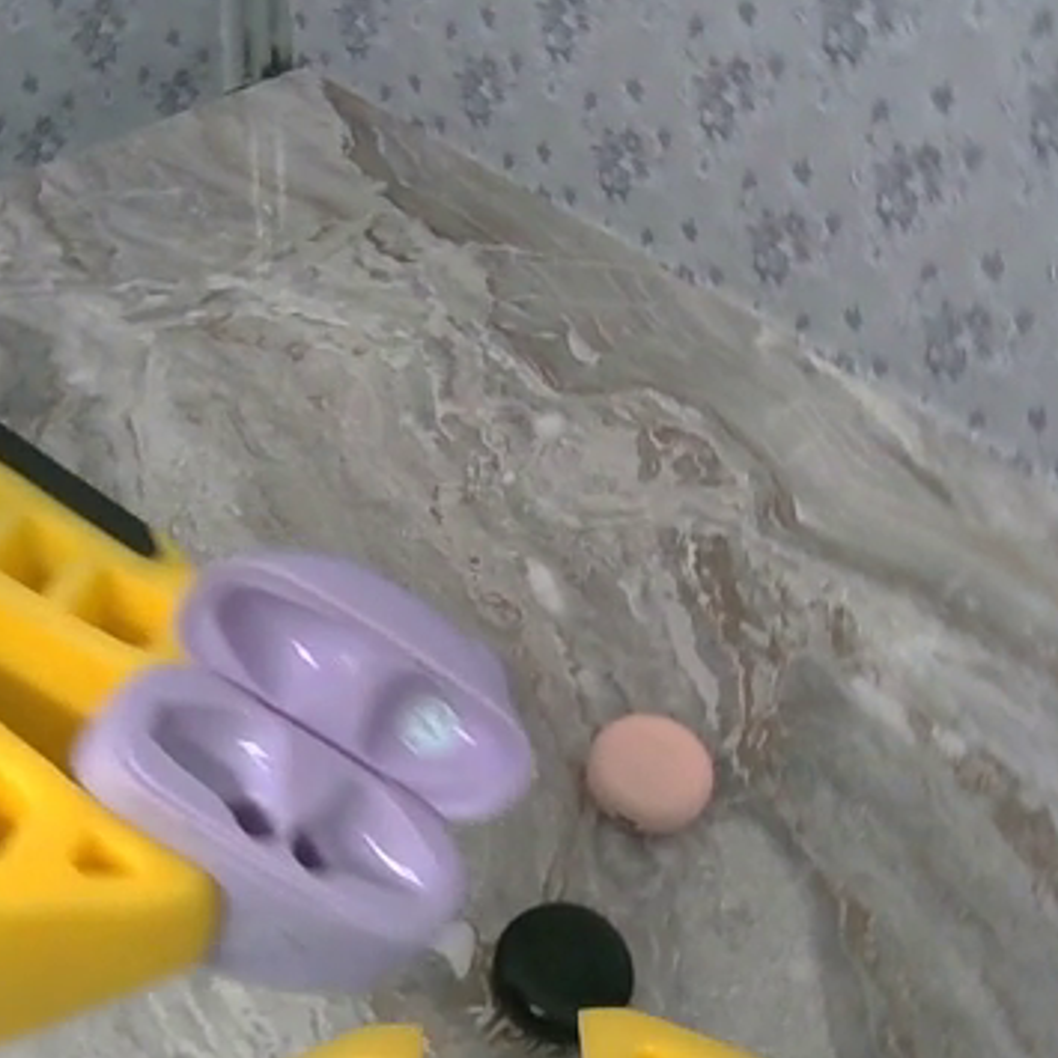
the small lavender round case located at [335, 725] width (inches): 1.8
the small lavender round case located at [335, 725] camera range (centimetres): 14.3
